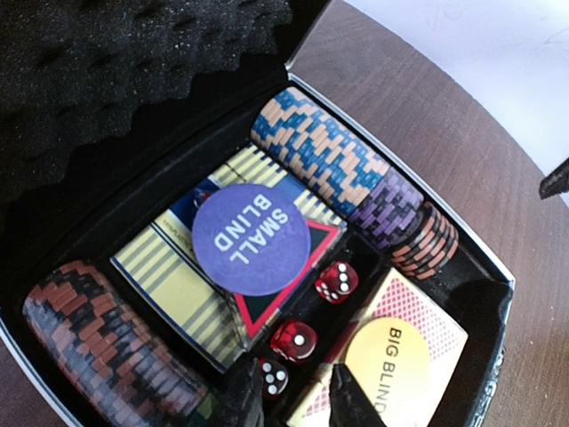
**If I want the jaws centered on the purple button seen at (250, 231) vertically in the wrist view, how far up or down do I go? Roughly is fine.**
4 centimeters up

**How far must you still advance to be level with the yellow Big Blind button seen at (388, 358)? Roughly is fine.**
2 centimeters

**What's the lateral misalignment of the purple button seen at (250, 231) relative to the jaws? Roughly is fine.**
2 centimeters left

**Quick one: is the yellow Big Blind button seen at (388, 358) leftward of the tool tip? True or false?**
false

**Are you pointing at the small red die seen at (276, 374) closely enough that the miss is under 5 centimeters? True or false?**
true

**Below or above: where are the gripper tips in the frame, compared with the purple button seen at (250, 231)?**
below

